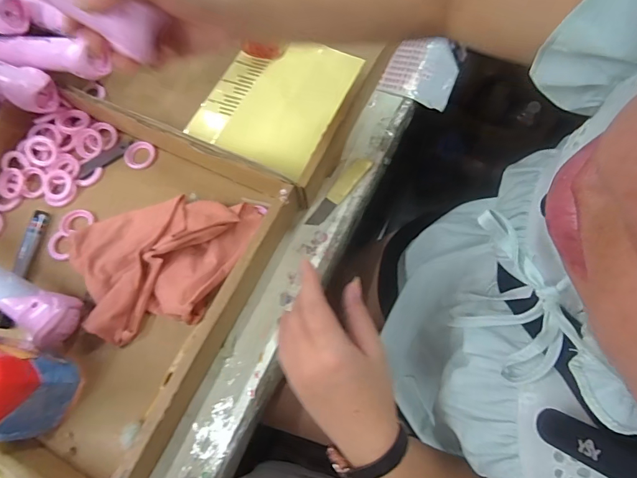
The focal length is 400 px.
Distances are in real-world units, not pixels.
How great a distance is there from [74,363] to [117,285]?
3.57 inches

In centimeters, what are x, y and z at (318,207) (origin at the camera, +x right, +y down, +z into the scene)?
(0.0, -3.6, 46.4)

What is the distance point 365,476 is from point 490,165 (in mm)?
1030

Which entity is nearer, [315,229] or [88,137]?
[315,229]

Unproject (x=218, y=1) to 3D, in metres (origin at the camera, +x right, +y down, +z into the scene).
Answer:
(-0.075, -0.179, 0.301)

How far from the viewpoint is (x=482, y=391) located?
0.949 ft

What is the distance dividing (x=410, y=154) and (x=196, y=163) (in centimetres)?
78.6

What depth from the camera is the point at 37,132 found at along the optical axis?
1.627 ft

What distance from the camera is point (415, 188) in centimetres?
119.9

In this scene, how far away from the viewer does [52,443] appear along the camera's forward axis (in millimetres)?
389

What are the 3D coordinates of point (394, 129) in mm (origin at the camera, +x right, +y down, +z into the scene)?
(93, -135, 494)

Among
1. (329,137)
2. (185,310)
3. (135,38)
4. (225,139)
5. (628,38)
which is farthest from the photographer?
(225,139)

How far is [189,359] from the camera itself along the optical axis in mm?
356

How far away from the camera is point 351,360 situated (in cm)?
28.3

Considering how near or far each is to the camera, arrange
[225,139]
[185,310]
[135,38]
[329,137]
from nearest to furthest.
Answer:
1. [135,38]
2. [185,310]
3. [329,137]
4. [225,139]

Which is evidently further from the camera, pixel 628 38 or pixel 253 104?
pixel 253 104

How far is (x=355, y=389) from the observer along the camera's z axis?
0.934 feet

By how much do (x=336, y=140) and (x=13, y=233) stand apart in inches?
15.71

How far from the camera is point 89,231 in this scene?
0.446 metres

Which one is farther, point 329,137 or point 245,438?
point 329,137

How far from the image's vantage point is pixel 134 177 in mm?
486

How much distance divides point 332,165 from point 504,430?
31.3 centimetres

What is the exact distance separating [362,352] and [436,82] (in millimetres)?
380
